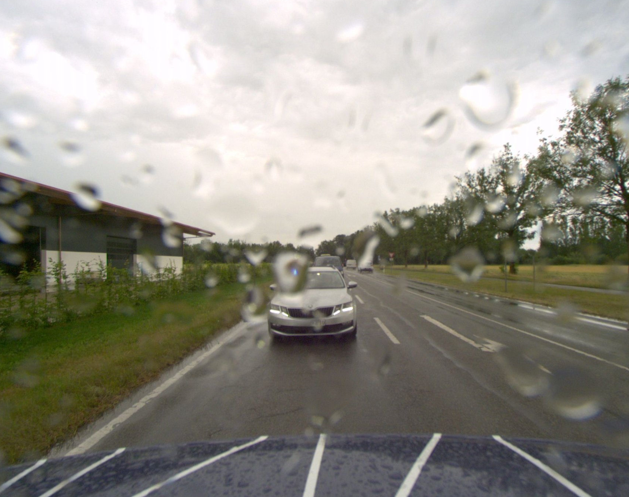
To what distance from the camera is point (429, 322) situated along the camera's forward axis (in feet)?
28.4

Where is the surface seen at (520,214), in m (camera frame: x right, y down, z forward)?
(20.03, -3.19, 32.36)

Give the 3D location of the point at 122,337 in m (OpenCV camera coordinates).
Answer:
(-5.03, 2.37, 8.90)

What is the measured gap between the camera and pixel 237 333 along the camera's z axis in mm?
8005

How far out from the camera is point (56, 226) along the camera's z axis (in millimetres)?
30654

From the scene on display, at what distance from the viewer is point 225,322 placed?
349 inches

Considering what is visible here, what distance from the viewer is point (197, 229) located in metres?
49.7

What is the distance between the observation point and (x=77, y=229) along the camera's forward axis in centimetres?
3317

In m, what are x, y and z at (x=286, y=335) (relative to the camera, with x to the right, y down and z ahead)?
(-0.50, 1.59, 6.04)

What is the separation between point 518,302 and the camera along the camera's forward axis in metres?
13.3

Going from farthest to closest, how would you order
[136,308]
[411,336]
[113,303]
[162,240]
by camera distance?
[162,240]
[136,308]
[113,303]
[411,336]

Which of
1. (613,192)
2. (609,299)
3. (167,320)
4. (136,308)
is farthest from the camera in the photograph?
(613,192)

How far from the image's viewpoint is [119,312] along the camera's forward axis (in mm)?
12390

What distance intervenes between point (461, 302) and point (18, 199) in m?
32.5

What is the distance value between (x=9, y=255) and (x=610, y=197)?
68.0 m

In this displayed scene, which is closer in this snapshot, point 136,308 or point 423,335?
point 423,335

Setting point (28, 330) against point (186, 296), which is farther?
point (186, 296)

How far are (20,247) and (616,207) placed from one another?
69751 millimetres

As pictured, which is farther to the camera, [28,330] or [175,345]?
[28,330]

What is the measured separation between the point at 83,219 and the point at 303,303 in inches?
1406

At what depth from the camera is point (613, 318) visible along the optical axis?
9.45m

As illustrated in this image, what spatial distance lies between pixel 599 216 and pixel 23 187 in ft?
120

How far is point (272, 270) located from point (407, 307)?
36.9m
